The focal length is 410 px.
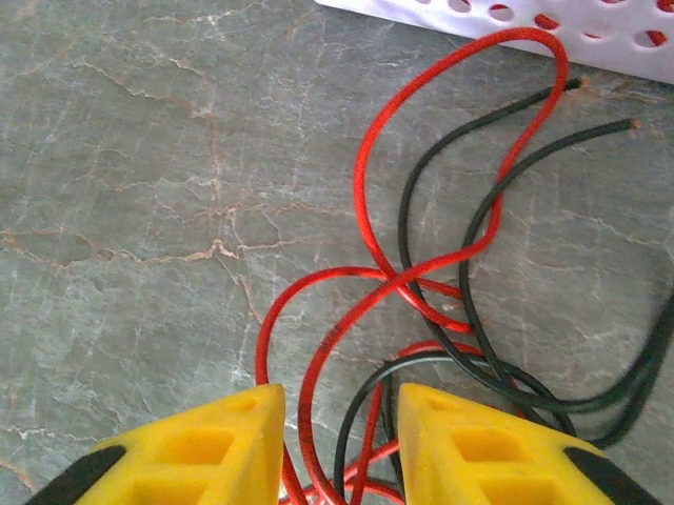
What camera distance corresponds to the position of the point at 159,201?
0.188 meters

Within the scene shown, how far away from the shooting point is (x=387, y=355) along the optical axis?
14.6 centimetres

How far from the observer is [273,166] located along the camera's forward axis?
175 mm

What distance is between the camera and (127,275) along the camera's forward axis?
7.25 inches

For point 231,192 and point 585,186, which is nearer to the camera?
point 585,186

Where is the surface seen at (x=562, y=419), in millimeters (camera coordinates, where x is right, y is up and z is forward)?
(68, -52, 126)

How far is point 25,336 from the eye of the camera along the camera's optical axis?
0.193 metres

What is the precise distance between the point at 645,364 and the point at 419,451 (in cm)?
9.7

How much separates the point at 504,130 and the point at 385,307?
0.079m

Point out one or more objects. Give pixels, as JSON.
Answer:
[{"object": "cables", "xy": [400, 276]}]

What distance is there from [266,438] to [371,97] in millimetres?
140

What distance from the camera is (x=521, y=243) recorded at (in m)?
0.142

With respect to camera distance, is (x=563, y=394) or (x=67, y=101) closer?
(x=563, y=394)

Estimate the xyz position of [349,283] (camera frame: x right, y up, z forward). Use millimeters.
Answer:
(3, -13, 156)

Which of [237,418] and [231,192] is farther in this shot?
[231,192]

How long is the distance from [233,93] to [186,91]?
0.086ft

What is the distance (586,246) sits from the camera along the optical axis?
0.136 metres

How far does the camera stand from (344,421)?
5.52 inches
